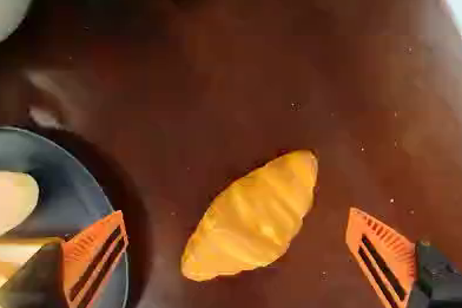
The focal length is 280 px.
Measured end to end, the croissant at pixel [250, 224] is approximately 116 millimetres.
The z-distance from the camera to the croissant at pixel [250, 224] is 198 millimetres.
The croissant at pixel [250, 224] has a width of 62 millimetres.
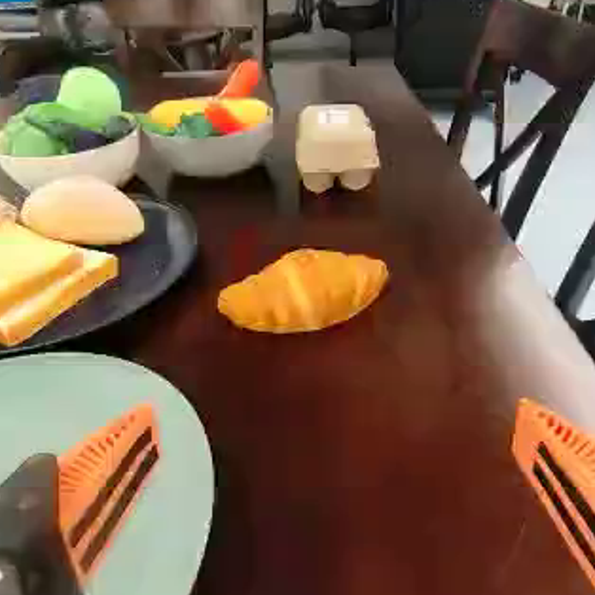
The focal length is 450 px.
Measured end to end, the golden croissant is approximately 133 millimetres.
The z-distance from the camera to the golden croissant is 341 millimetres.
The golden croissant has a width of 62 millimetres.
